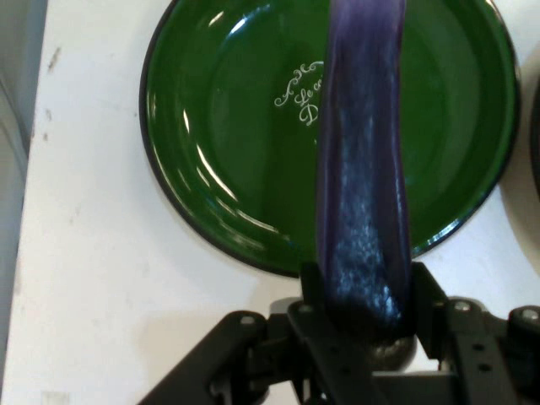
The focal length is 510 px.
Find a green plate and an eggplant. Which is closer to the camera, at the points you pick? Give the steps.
Green plate: pixel (233, 72), depth: about 34.1 cm
Eggplant: pixel (363, 221), depth: about 16.4 cm
Compare the depths: 16.4 < 34.1
Answer: eggplant
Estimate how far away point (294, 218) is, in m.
0.321
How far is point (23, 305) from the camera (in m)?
0.335
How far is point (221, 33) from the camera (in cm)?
34.0
